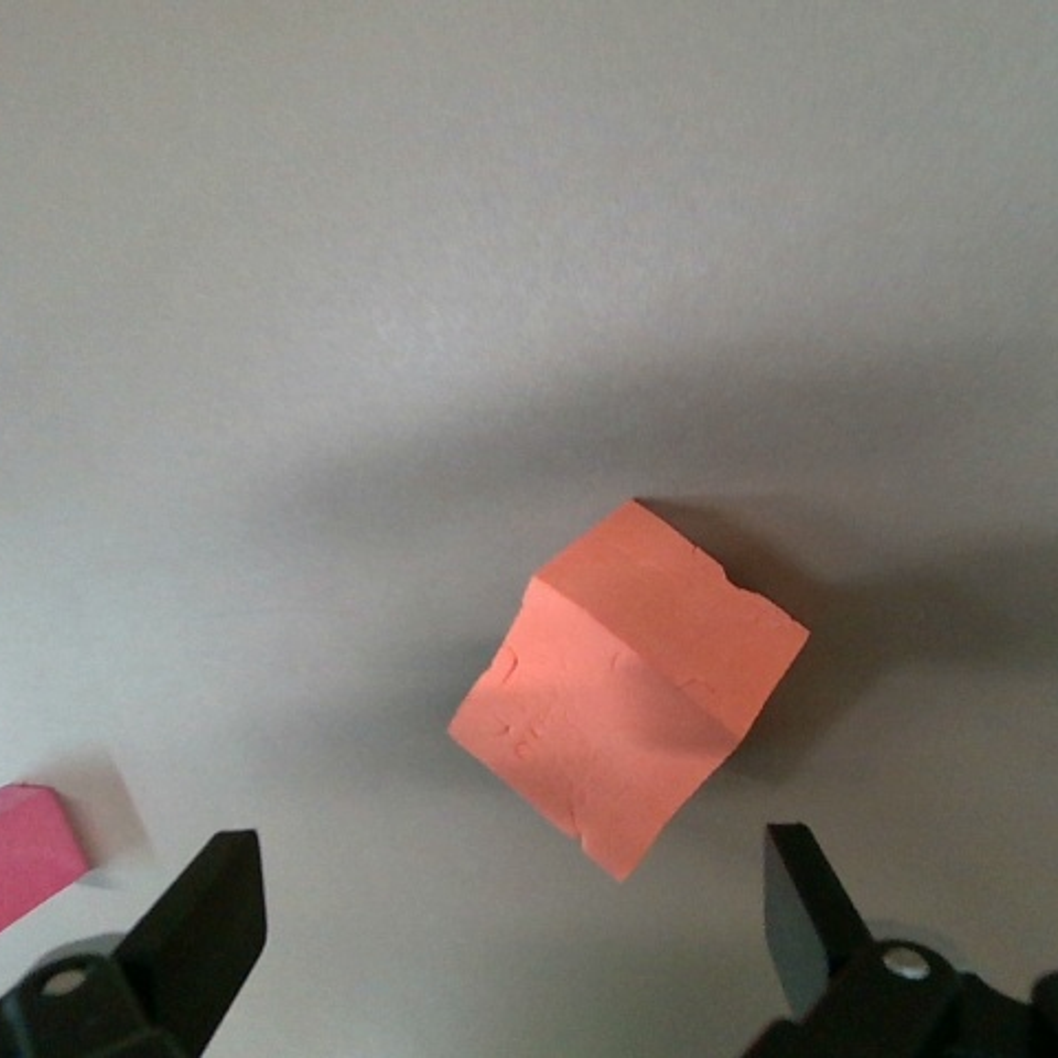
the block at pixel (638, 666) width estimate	6 cm
